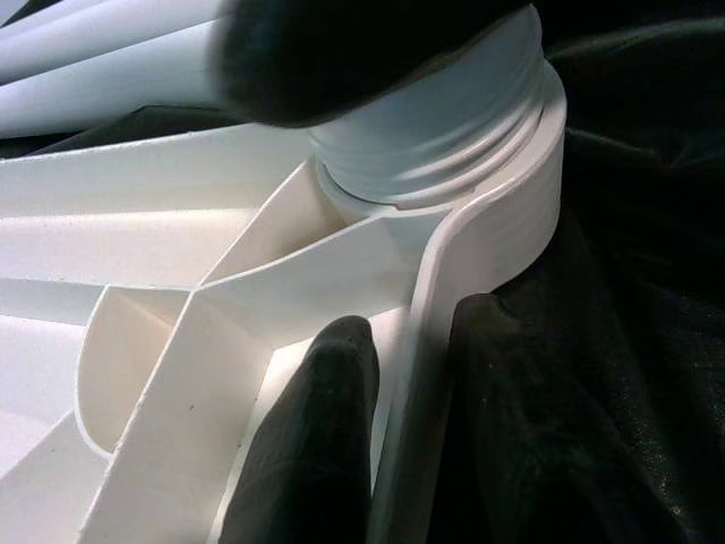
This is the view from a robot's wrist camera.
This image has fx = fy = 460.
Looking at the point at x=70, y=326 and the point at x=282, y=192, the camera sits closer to the point at x=282, y=192.
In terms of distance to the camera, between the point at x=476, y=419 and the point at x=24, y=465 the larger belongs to the point at x=24, y=465.
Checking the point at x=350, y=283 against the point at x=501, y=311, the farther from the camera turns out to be the point at x=350, y=283.
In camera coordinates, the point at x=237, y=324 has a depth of 5.3 inches.
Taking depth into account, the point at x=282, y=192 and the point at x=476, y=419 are 3.5 inches apart.
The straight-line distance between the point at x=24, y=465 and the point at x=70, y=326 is 2.5 inches.
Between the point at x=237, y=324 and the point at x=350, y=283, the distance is 1.5 inches.
